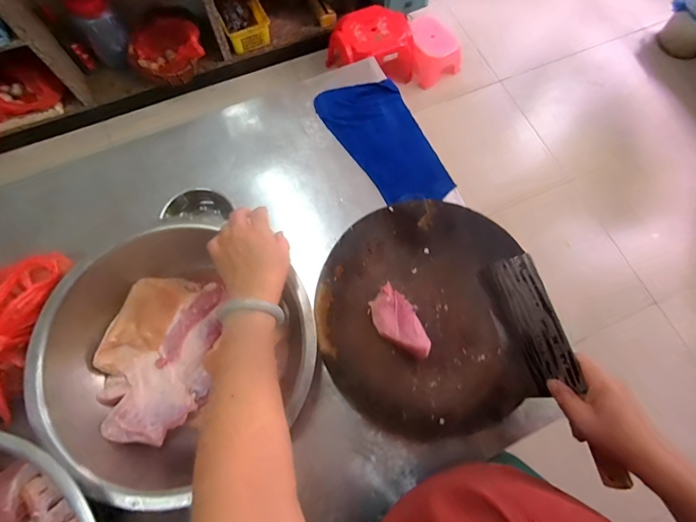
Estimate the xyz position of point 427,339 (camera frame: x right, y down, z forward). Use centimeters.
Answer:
(12.5, 12.3, 56.7)

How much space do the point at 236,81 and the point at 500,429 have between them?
180.9cm

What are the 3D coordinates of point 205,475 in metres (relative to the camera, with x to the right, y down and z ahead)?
(-0.107, 0.160, 0.270)

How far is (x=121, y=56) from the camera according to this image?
1673mm

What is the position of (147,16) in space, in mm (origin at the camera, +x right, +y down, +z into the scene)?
(-908, -1107, 1635)

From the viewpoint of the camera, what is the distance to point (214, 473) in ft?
0.886

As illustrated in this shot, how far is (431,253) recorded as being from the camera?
0.624 meters

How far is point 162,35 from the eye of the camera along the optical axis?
5.445 ft

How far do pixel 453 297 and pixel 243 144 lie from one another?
511mm

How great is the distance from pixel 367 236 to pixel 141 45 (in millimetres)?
1750

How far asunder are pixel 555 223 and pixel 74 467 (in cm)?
210.0

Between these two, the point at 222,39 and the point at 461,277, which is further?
the point at 222,39

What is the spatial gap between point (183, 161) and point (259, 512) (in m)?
0.634

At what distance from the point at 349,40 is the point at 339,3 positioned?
0.373 m

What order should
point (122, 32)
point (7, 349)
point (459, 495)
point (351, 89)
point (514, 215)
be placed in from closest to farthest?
point (459, 495) → point (7, 349) → point (351, 89) → point (122, 32) → point (514, 215)

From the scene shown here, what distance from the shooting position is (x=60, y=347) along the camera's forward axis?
0.509 meters

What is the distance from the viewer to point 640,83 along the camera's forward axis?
2152mm

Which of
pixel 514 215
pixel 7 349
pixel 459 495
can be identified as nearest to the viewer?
pixel 459 495

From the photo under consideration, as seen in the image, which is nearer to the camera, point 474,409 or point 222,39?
point 474,409

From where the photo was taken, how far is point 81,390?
1.709 ft

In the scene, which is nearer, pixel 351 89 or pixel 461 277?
pixel 461 277

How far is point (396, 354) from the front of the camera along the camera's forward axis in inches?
22.57

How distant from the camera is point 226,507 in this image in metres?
0.256
